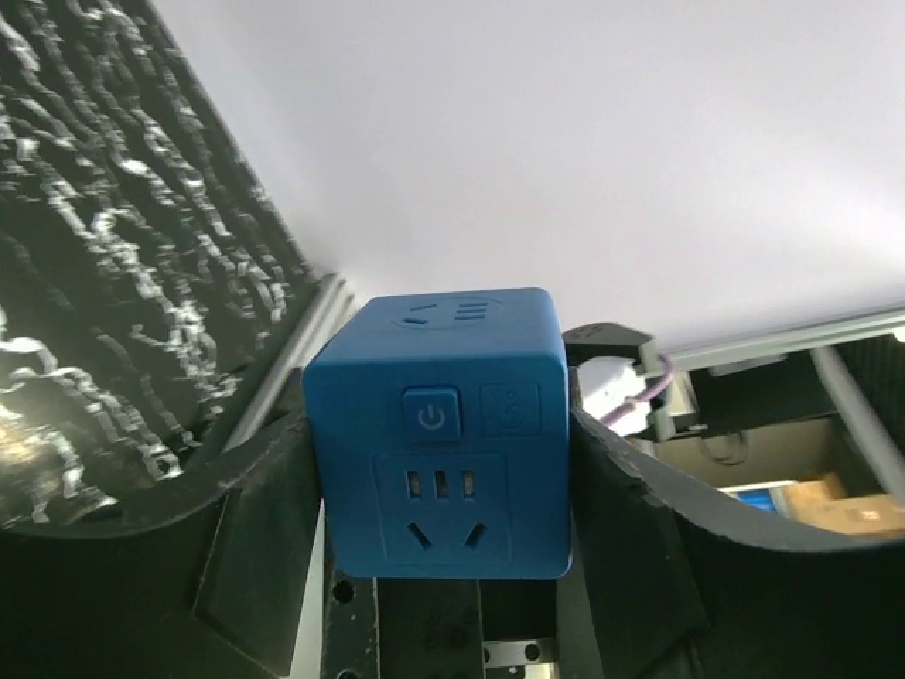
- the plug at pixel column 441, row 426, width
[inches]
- about 2.3in
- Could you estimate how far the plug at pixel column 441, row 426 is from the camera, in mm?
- about 125mm
